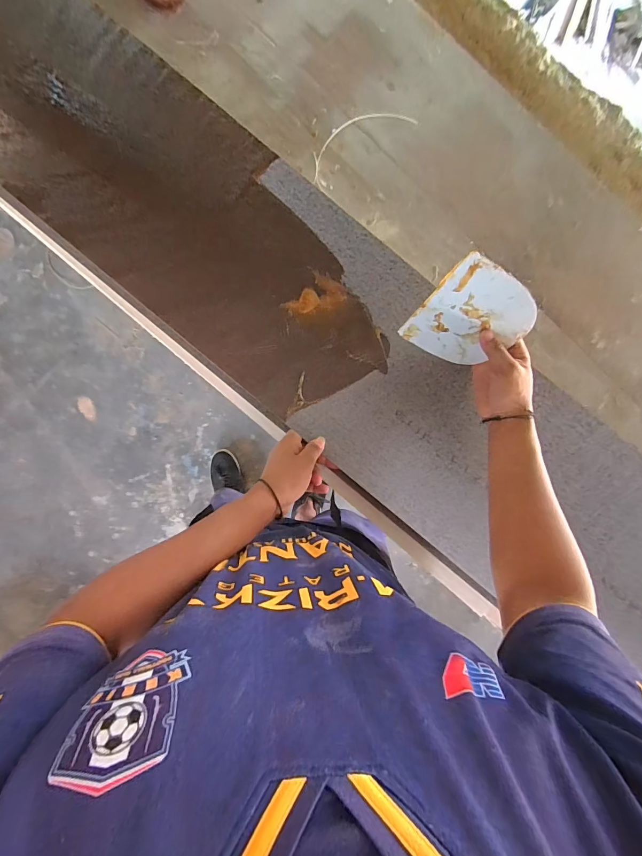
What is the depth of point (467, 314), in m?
0.46
